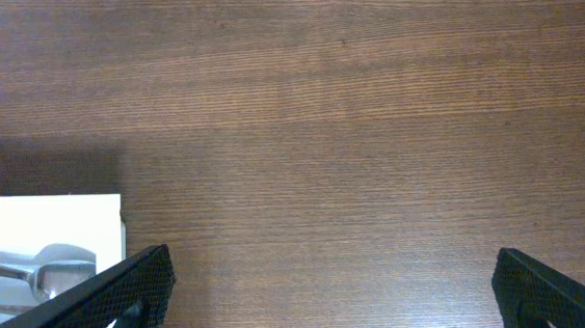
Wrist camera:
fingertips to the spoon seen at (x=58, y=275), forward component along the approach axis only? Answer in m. 0.13
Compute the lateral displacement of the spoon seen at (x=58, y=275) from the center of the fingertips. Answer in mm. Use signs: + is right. -229
